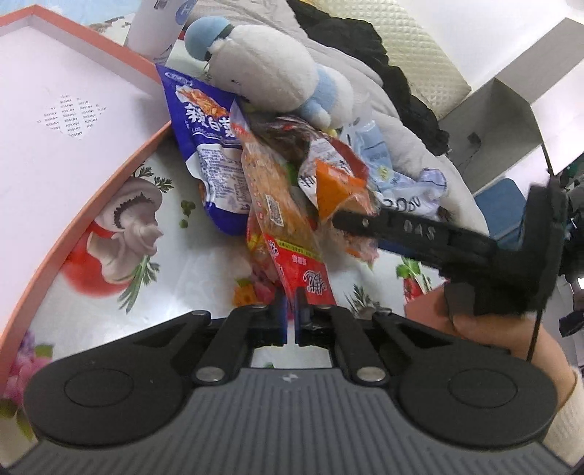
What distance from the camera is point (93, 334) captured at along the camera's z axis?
0.371 ft

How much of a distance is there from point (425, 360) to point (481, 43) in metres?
2.233

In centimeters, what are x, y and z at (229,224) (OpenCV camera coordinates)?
(-4.5, -0.4, 19.4)

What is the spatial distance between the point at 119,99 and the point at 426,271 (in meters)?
0.511

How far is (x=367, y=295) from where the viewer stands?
295 mm

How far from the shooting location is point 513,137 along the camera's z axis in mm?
1450

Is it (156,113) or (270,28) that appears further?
(270,28)

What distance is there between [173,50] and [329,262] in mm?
362

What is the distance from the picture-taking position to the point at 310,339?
9.8 cm

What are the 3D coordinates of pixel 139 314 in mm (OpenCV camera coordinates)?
(-91, 51, 139)

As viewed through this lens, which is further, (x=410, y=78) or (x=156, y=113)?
(x=410, y=78)

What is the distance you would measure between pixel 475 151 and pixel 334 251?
2.136 meters

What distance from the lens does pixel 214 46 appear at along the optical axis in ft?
0.816

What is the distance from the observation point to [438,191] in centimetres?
46.3

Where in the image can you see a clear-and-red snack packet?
(288,234)

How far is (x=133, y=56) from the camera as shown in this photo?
0.667 ft

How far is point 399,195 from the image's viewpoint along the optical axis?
43.3 cm

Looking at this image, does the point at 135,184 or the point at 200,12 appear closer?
the point at 135,184
